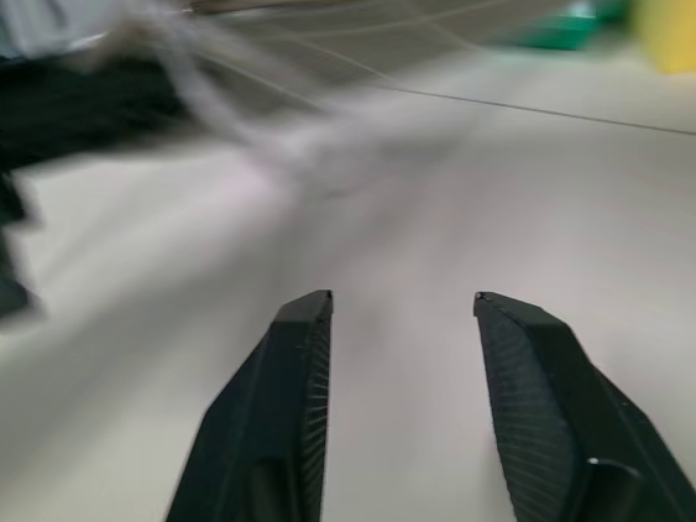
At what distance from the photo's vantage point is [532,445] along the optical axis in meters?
0.069

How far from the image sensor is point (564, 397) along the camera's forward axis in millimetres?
63

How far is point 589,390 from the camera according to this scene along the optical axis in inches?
2.53

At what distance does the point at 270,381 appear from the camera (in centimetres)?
6.7

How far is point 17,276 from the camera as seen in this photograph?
0.467ft

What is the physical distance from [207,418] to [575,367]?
0.167 ft

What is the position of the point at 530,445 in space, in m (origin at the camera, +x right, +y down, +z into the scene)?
(0.026, 0.027, 0.069)

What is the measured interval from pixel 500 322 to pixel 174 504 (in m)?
0.058

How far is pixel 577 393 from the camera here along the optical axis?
0.064m

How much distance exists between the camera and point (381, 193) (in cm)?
25.3

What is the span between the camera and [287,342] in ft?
0.241

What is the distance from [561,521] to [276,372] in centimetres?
4.2

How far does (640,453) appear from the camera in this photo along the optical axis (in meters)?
0.060

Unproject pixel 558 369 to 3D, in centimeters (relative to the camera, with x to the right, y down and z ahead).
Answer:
(2.9, 1.5, 6.7)

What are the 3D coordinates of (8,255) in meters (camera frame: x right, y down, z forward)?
(-0.098, -0.002, 0.140)
